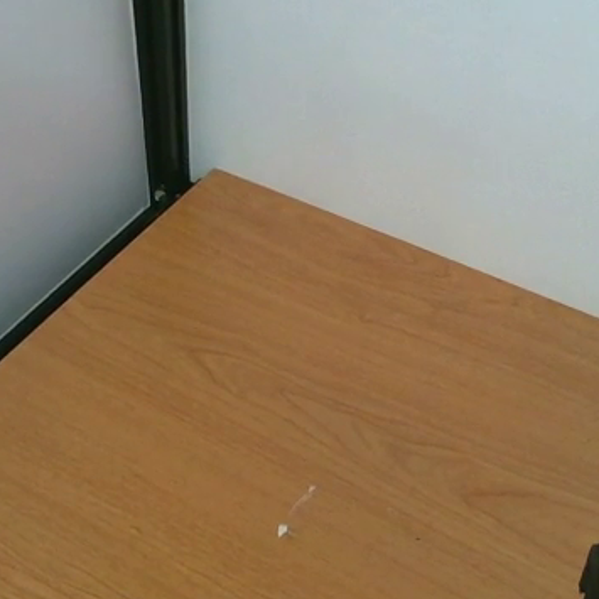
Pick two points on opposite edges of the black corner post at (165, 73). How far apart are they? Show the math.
Actual size ≈ 3.8 cm
Edges: (139, 75), (184, 73)
Apparent size = sqrt((184 - 139)^2 + (75 - 73)^2) = 45 px
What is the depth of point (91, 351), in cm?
45.7
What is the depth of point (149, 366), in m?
0.453
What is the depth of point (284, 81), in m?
0.521
